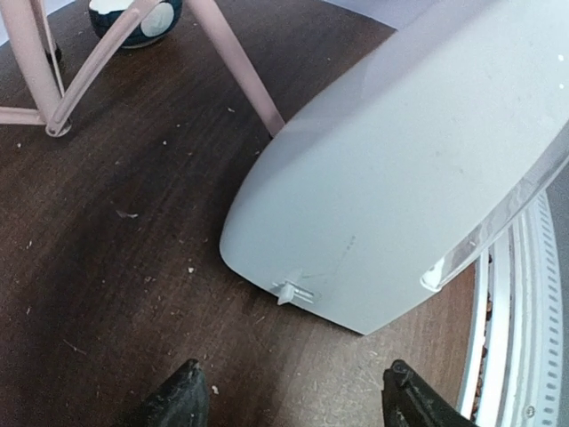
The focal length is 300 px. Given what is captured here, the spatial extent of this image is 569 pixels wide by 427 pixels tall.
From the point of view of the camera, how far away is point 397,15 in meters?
0.466

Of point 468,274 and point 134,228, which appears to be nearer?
point 134,228

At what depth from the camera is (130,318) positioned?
151 mm

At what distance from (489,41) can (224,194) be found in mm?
182

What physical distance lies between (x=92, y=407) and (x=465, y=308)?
0.852 ft

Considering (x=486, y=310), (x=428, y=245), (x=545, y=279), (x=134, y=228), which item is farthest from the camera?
(x=545, y=279)

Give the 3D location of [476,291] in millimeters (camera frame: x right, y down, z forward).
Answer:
(148, 55, 206)

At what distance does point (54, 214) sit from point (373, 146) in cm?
21.4

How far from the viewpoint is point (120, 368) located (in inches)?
5.35

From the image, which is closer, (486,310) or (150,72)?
(486,310)

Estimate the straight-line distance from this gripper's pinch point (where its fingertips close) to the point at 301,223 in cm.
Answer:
5.7

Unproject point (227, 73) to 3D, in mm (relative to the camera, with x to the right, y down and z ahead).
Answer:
(-67, -153, 277)

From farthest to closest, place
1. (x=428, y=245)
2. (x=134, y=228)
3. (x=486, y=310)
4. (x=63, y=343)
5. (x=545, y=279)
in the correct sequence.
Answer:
(x=545, y=279) > (x=486, y=310) > (x=134, y=228) > (x=63, y=343) > (x=428, y=245)

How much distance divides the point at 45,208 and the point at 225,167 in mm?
144

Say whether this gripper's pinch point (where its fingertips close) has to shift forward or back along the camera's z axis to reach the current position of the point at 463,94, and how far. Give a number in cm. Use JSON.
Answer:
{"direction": "back", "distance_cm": 3.1}

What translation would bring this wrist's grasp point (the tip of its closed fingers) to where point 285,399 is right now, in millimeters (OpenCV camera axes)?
(-5, 46, 54)

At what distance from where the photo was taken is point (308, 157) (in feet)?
0.310

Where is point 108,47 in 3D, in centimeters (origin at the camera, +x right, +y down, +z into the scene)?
(-9.9, -9.4, 12.1)

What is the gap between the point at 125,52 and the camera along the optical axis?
0.274m

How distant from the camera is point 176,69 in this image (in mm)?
268

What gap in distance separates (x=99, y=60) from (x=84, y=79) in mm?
19

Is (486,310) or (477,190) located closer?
(477,190)

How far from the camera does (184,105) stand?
0.243 metres

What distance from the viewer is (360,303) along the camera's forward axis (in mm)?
144

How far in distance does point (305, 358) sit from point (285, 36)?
0.370 m

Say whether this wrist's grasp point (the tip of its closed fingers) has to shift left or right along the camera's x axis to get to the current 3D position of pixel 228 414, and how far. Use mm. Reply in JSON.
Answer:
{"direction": "left", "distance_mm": 36}

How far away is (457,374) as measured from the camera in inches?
6.68
